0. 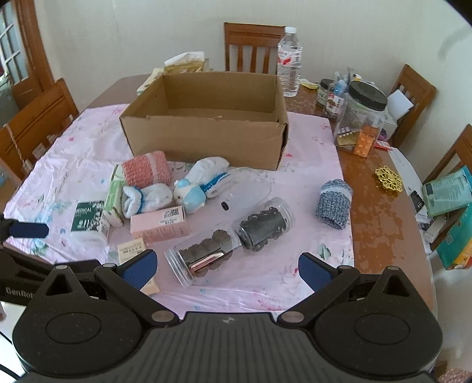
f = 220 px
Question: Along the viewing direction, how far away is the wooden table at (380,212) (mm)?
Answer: around 339 millimeters

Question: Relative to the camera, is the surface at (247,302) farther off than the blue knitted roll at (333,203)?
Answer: no

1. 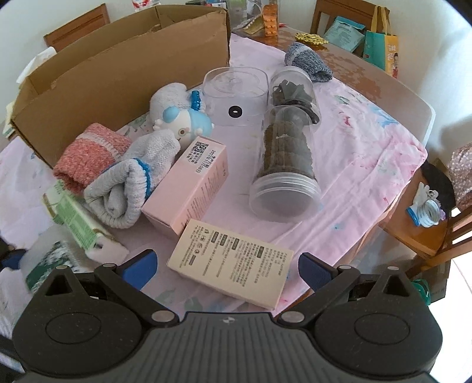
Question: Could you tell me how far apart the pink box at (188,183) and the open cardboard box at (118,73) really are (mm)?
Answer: around 160 millimeters

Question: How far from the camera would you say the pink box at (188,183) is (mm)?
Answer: around 154 millimeters

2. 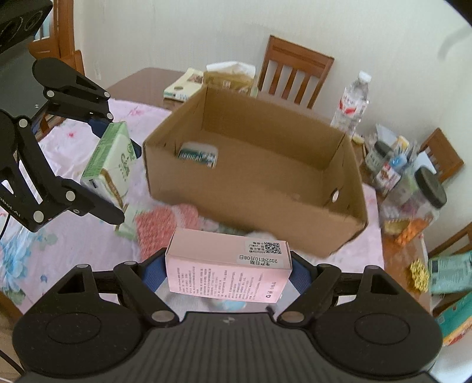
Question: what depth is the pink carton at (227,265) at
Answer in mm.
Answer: around 119 millimeters

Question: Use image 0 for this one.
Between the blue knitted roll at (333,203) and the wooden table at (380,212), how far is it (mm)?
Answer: around 130 millimeters

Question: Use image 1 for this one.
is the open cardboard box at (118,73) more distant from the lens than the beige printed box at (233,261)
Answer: yes

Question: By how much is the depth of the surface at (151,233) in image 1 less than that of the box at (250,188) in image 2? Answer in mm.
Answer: 59 millimeters

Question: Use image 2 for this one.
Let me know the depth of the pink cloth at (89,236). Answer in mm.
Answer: around 265 millimeters

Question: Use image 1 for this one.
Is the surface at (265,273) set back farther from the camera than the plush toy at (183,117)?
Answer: no

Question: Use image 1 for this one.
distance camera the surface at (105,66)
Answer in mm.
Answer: around 170 millimeters

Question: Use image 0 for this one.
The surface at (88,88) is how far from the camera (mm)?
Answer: around 1494 millimeters

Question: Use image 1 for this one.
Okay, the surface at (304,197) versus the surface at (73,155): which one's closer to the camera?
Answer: the surface at (304,197)

